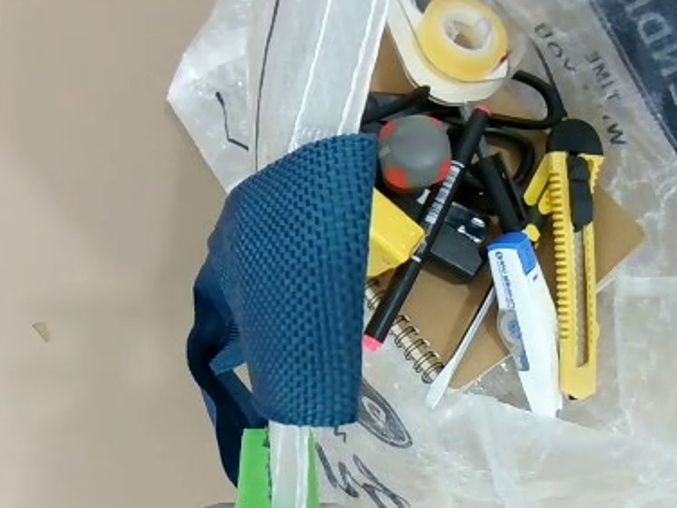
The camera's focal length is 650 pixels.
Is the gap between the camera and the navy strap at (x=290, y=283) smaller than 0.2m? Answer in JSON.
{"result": true}

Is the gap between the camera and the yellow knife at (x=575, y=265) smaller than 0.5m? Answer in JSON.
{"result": true}

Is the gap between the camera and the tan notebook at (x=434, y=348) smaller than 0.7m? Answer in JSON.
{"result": true}

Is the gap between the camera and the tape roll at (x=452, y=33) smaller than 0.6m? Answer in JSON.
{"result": true}

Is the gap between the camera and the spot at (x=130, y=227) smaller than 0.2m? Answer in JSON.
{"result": false}

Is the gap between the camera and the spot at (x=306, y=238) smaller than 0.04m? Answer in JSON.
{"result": false}

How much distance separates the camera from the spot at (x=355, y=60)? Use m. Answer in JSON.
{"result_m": 0.096}

